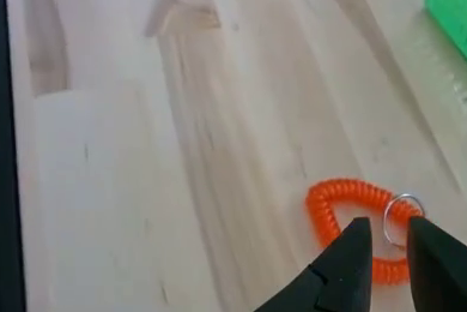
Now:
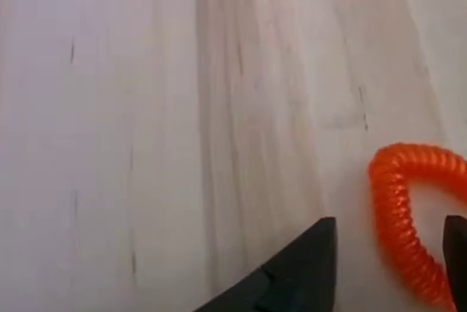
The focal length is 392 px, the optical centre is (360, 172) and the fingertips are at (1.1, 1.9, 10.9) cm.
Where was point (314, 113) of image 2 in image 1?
[267, 169]
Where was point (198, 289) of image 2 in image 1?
[211, 299]
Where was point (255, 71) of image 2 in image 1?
[221, 145]
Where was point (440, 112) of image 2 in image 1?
[354, 154]
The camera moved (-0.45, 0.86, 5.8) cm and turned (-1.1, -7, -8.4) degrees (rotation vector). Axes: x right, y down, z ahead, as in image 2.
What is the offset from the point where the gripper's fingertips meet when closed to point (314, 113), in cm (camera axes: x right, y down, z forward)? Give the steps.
Match in image 1: (267, 169)
Lens distortion: small
Without the rotation = (267, 169) rotated by (1.1, 7, 8.4) degrees = (318, 152)
Parallax in y = 152 - 113 = 39 px
Pixels from centre = 152 - 172 = -20 px
Depth = (focal length × move down - pixels from centre × move ahead) / parallax = (392 × 0.86 - (-20) × 5.8) / 39 = (337.12 - (-116)) / 39 = 453.12 / 39 = 11.6 cm
Right of the camera = (x - centre x) × depth / focal length = (314 - 360) × 11.6 / 392 = -1.4 cm
Down from the camera = (y - centre y) × depth / focal length = (113 - 172) × 11.6 / 392 = -1.7 cm
From the fingertips = (right, down, depth) - fingertips = (-1.4, -1.7, 11.6) - (1.1, 1.9, 10.9) = (-2.5, -3.6, 0.7) cm
Would closing now pinch that exact spot? no
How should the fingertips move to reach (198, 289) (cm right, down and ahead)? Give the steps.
Match in image 1: (211, 299)
Lens distortion: small
Without the rotation = (211, 299) rotated by (1.1, 7, 8.4) degrees = (249, 267)
Parallax in x = 249 - 198 = 51 px
Pixels from centre = 249 - 360 = -111 px
Depth = (focal length × move right - pixels from centre × move ahead) / parallax = (392 × (-0.45) - (-111) × 5.8) / 51 = (-176.4 - (-643.8)) / 51 = 467.4 / 51 = 9.2 cm
Right of the camera = (x - centre x) × depth / focal length = (198 - 360) × 9.2 / 392 = -3.8 cm
Down from the camera = (y - centre y) × depth / focal length = (289 - 172) × 9.2 / 392 = 2.7 cm
From the fingertips = (right, down, depth) - fingertips = (-3.8, 2.7, 9.2) - (1.1, 1.9, 10.9) = (-4.9, 0.8, -1.7) cm
Would closing now pinch that exact spot? maybe
